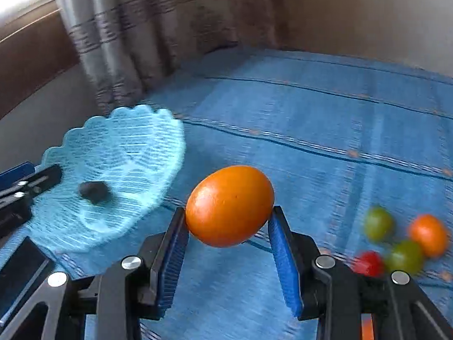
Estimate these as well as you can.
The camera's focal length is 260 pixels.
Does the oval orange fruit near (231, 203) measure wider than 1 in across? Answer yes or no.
yes
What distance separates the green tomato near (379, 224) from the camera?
I'd estimate 7.3 in.
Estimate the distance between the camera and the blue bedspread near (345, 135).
Roughly 11.8 in from the viewpoint.
